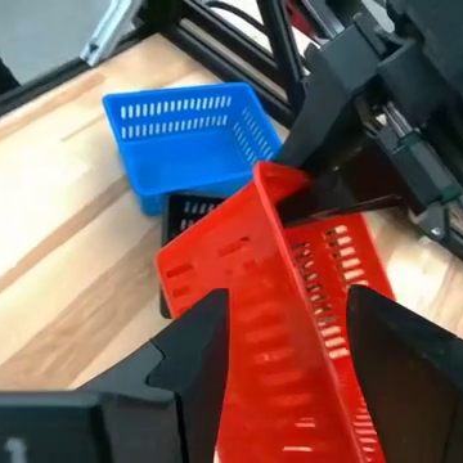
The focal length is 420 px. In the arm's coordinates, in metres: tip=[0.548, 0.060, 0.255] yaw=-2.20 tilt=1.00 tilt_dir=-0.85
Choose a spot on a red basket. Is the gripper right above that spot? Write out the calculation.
Red basket: at (296, 418)
Where the gripper would land: (250, 342)
Offset right in the picture ≈ 0.018 m
Offset up in the picture ≈ -0.021 m
Picture right, in the arm's axes = (cos(yaw), sin(yaw)) = (cos(-2.20), sin(-2.20)) = (-0.589, -0.808)
Picture up, in the arm's axes = (-sin(yaw), cos(yaw)) = (0.808, -0.589)
Move = offset right * picture right + offset up * picture up = 0.018 * (-0.589, -0.808) + (-0.021) * (0.808, -0.589) = (-0.028, -0.002) m
Target = tip + move = (0.548, 0.060) + (-0.028, -0.002) = (0.520, 0.058) m
Length of the move = sqrt((-0.028)^2 + (-0.002)^2) = 0.028 m
Lined up (within 0.02 m)? 0.028 >= 0.02, so no
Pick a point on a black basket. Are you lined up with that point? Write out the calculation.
Black basket: at (187, 206)
Where the gripper would land: (250, 342)
Offset right in the picture ≈ 0.000 m
Offset up in the picture ≈ 0.179 m
Picture right, in the arm's axes = (cos(yaw), sin(yaw)) = (cos(-2.20), sin(-2.20)) = (-0.589, -0.808)
Picture up, in the arm's axes = (-sin(yaw), cos(yaw)) = (0.808, -0.589)
Move = offset right * picture right + offset up * picture up = 0.000 * (-0.589, -0.808) + 0.179 * (0.808, -0.589) = (0.145, -0.105) m
Target = tip + move = (0.548, 0.060) + (0.145, -0.105) = (0.693, -0.045) m
Length of the move = sqrt(0.145^2 + (-0.105)^2) = 0.179 m
Lined up (within 0.02 m)? 0.179 >= 0.02, so no
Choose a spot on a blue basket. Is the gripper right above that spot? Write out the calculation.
Blue basket: at (196, 134)
Where the gripper would land: (250, 342)
Offset right in the picture ≈ 0.005 m (as if seen from straight overhead; perspective puts the point's pixel left of the landing spot)
Offset up in the picture ≈ 0.303 m
Picture right, in the arm's axes = (cos(yaw), sin(yaw)) = (cos(-2.20), sin(-2.20)) = (-0.589, -0.808)
Picture up, in the arm's axes = (-sin(yaw), cos(yaw)) = (0.808, -0.589)
Move = offset right * picture right + offset up * picture up = 0.005 * (-0.589, -0.808) + 0.303 * (0.808, -0.589) = (0.242, -0.183) m
Target = tip + move = (0.548, 0.060) + (0.242, -0.183) = (0.790, -0.123) m
Length of the move = sqrt(0.242^2 + (-0.183)^2) = 0.303 m
Lined up (within 0.02 m)? 0.303 >= 0.02, so no
